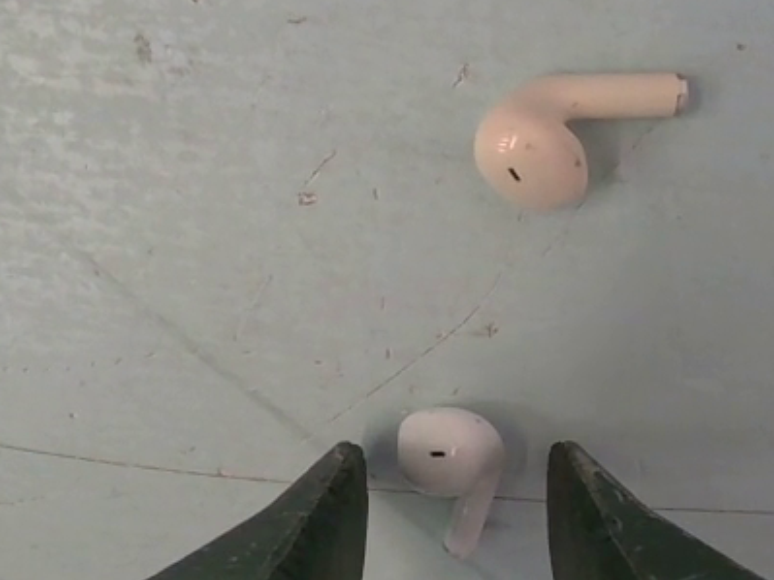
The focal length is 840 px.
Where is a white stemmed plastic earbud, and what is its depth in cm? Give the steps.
Pixel: (451, 447)
Edges: (426, 409), (486, 516)
Apparent size = √((486 − 426)² + (516 − 409)²) = 123 px
Real size ≈ 2.3 cm
Distance = focal length × real size / apparent size = 840 × 2.3 / 123 = 15.7 cm
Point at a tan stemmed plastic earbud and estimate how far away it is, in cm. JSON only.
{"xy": [530, 152], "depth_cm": 11.7}
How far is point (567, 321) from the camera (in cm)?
14.0
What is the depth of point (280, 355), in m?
0.146
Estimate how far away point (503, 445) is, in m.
0.150
